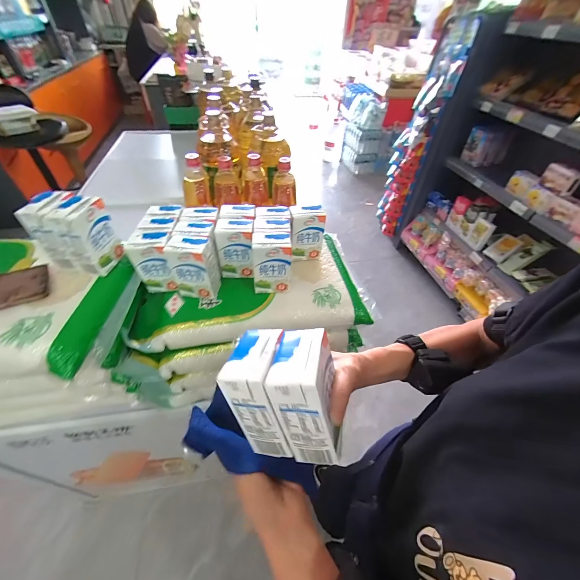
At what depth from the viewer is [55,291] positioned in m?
0.423

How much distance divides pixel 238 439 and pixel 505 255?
1836 mm

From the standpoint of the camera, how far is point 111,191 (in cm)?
161.3

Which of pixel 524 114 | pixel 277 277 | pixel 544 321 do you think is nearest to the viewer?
pixel 544 321

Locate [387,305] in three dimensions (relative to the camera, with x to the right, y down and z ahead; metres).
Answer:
(0.692, 0.113, 1.959)

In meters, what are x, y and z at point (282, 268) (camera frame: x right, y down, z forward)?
(-0.012, -0.037, 0.480)

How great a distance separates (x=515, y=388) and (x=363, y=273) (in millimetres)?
2025

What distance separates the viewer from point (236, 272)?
1.763 ft

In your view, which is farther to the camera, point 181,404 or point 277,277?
point 181,404

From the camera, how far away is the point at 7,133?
1667 mm

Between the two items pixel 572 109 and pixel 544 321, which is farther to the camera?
pixel 572 109

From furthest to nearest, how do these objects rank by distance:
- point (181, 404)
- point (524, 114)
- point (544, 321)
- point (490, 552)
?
point (524, 114) > point (181, 404) > point (544, 321) > point (490, 552)

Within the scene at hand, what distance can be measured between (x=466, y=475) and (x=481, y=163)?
2.010 metres

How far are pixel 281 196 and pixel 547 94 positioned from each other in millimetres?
1466

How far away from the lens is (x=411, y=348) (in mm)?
342

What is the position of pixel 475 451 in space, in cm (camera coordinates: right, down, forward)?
(13.5, 11.8, 20.2)

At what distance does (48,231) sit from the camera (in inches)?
15.97

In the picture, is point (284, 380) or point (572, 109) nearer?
point (284, 380)

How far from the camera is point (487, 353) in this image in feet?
1.136

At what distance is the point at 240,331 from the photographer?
0.475 m

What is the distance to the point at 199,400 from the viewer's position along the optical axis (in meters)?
0.600

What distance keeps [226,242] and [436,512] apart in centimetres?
43.6

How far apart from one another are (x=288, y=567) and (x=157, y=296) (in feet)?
1.495
